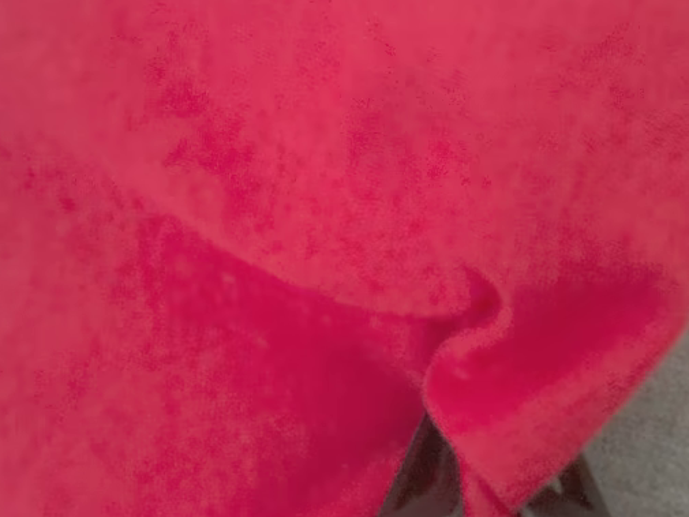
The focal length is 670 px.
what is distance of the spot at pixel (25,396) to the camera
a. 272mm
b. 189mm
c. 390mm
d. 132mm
d
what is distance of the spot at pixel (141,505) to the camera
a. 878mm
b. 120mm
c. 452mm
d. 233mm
b
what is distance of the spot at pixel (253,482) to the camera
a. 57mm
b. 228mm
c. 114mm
c
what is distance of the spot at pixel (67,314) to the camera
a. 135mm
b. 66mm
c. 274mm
a
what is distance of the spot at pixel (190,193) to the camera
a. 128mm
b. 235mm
a
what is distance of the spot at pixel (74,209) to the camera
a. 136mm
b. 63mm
a
